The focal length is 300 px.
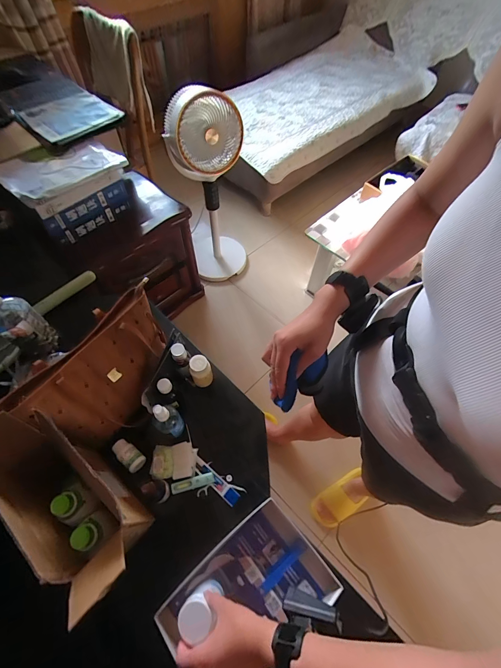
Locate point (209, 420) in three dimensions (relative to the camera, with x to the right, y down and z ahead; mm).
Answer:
(-102, 216, 757)

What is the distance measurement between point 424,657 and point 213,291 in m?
1.476

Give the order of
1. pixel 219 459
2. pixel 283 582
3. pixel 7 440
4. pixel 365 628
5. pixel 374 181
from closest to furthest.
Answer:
1. pixel 7 440
2. pixel 283 582
3. pixel 219 459
4. pixel 365 628
5. pixel 374 181

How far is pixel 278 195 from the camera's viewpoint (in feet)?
5.591

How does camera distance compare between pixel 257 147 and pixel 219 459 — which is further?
pixel 257 147

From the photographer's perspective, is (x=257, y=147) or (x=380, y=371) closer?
(x=380, y=371)

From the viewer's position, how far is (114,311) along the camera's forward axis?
2.081 feet

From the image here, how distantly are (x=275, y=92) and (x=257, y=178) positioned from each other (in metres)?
0.871

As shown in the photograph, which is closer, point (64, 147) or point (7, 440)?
point (7, 440)

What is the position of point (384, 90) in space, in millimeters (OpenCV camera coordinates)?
(869, -1575, 1963)

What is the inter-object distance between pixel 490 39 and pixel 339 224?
71.27 inches

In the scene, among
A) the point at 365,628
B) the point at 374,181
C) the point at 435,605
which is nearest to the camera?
the point at 365,628

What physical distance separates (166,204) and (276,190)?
75.0 centimetres

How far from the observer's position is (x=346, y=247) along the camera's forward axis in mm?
1144

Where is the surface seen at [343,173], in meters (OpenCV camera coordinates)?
(0.587, -1.010, 1.907)

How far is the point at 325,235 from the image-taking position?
1.264 m

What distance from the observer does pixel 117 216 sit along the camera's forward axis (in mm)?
1054

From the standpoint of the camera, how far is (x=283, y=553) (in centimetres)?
60.9

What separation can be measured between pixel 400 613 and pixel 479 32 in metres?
3.027

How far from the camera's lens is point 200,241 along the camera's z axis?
166.4cm

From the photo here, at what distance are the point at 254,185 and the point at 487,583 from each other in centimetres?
185.3

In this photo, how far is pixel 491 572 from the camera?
103.7 cm

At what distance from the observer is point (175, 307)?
4.786ft
